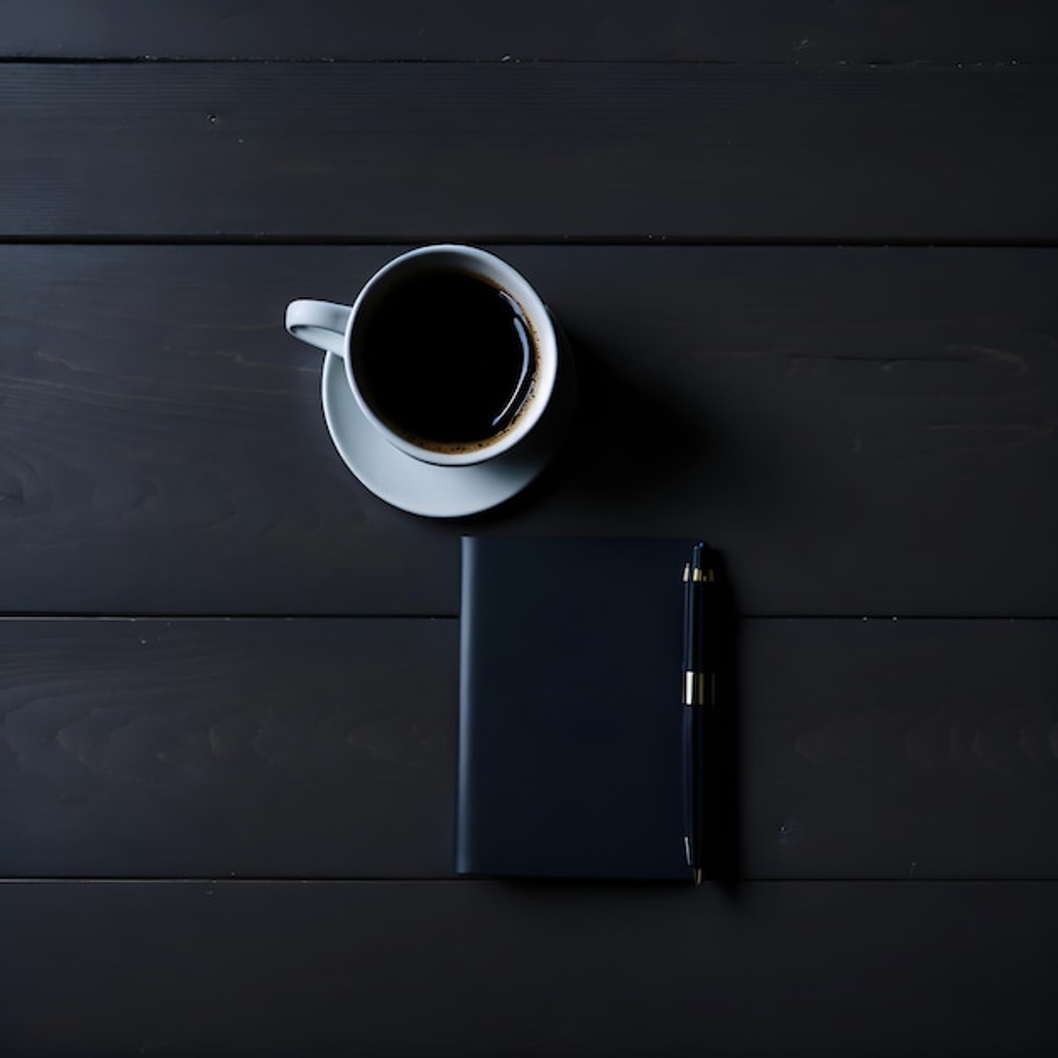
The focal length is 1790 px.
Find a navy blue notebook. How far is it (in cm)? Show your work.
Position in the image: (572, 710)
Opposite edges: (572, 541), (572, 876)
Size in pixels = 876 - 541 = 335 px
Real size ≈ 14.1 cm
Depth = focal length × real size / size in pixels = 1790 × 14.1 / 335 = 75.3 cm
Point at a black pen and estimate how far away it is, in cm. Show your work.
Position in the image: (693, 698)
Opposite edges: (697, 881), (700, 543)
Size in pixels = √((700 - 697)² + (881 - 543)²) = 338 px
Real size ≈ 14.1 cm
Depth = focal length × real size / size in pixels = 1790 × 14.1 / 338 = 74.7 cm
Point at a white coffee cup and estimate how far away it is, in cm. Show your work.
Position in the image: (448, 349)
Opposite edges: (293, 301), (553, 392)
Size in pixels = √((553 - 293)² + (392 - 301)²) = 275 px
Real size ≈ 10.9 cm
Depth = focal length × real size / size in pixels = 1790 × 10.9 / 275 = 70.9 cm
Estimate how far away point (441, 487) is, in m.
0.75
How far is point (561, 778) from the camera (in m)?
0.76
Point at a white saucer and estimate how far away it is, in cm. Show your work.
Position in the image: (431, 477)
Opposite edges: (332, 440), (538, 474)
Size in pixels = √((538 - 332)² + (474 - 440)²) = 209 px
Real size ≈ 8.8 cm
Depth = focal length × real size / size in pixels = 1790 × 8.8 / 209 = 75.4 cm
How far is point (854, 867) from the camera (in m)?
0.77
